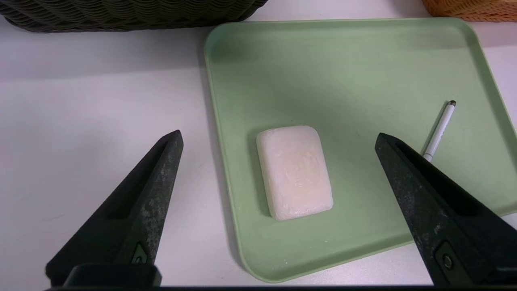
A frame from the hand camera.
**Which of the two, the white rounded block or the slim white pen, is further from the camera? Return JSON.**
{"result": "slim white pen"}

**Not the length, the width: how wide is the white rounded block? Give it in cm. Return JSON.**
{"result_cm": 6.2}

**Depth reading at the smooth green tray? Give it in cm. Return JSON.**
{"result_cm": 32.4}

